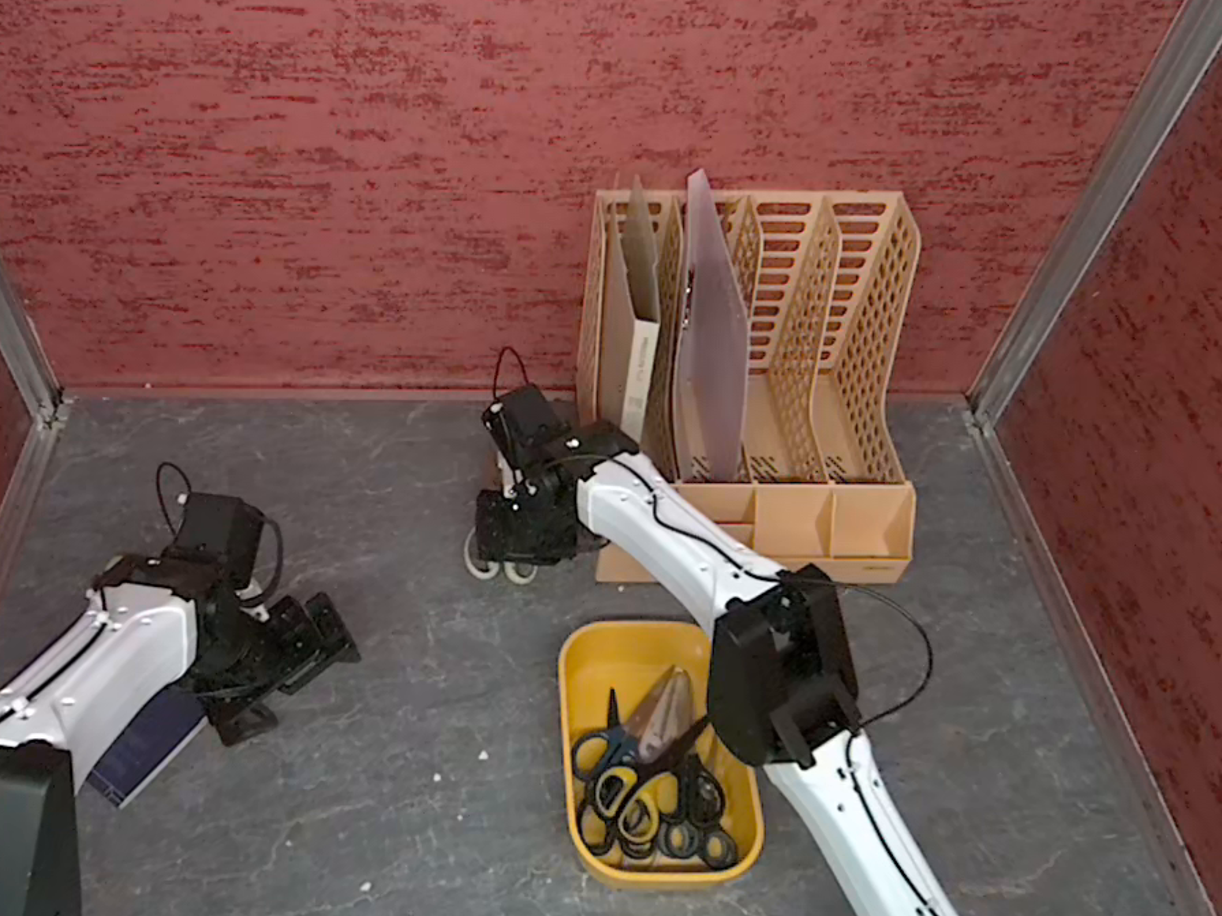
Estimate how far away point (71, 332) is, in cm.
119.9
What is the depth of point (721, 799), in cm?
88.1
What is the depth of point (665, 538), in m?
0.735
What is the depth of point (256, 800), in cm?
91.0
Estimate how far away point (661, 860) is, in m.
0.866
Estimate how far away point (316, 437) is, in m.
1.197
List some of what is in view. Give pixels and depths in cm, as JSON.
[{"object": "translucent purple document folder", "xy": [713, 427], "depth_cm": 119.0}]
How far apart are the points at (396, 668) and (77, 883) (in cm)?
52.4
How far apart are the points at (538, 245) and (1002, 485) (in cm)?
65.0
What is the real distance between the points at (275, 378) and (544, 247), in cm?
38.7
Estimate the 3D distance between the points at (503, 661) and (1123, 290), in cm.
75.1
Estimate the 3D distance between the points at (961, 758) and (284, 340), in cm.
86.7
